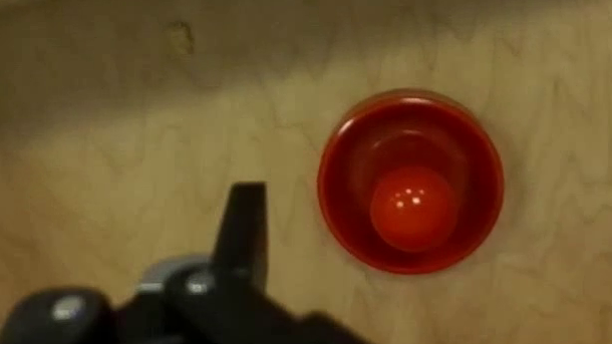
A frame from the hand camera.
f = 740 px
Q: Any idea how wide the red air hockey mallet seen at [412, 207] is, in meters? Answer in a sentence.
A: A grasp on the red air hockey mallet seen at [412, 207] requires a jaw opening of about 0.075 meters.
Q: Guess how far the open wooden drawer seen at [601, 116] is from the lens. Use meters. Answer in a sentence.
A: The range from the camera to the open wooden drawer seen at [601, 116] is 0.307 meters.
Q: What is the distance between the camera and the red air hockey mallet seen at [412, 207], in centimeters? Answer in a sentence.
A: The camera is separated from the red air hockey mallet seen at [412, 207] by 27.0 centimeters.
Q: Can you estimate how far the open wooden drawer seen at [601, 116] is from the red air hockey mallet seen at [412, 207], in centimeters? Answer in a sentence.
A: Taking depth into account, the red air hockey mallet seen at [412, 207] and the open wooden drawer seen at [601, 116] are 9.7 centimeters apart.
